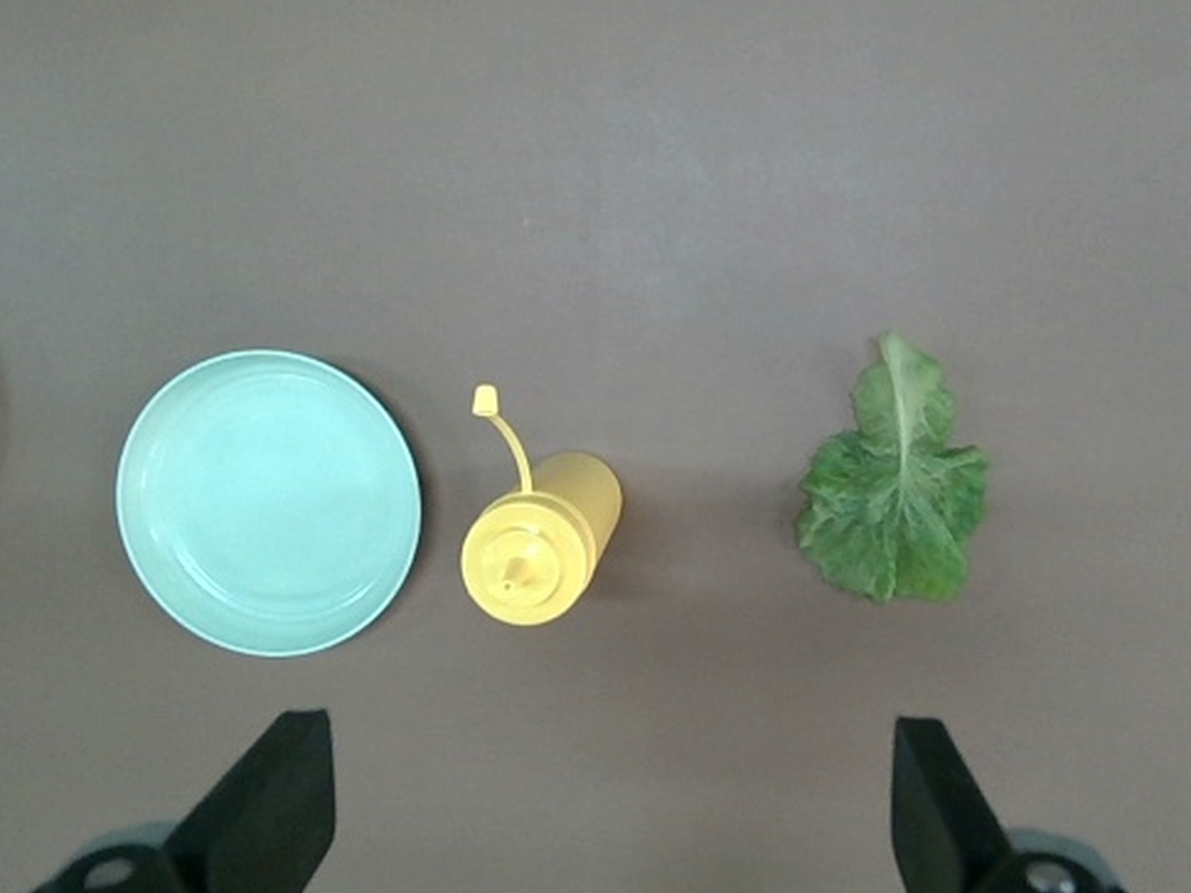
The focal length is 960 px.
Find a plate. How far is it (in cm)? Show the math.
Position in the image: (266, 478)
Edge pixels: (268, 353), (268, 655)
Apparent span = 655 - 353 = 302 px
Real span ≈ 19.7 cm
Distance = focal length * real span / apparent span = 960 * 19.7 / 302 = 62.6 cm
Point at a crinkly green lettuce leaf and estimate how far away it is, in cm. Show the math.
Position in the image: (894, 500)
Edge pixels: (852, 591), (950, 395)
Apparent span = sqrt((950 - 852)^2 + (591 - 395)^2) = 219 px
Real span ≈ 14.0 cm
Distance = focal length * real span / apparent span = 960 * 14.0 / 219 = 61.4 cm
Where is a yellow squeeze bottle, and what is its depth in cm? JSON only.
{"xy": [535, 549], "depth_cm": 44.8}
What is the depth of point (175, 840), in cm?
11.5
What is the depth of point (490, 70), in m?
0.601
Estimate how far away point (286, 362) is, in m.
0.604
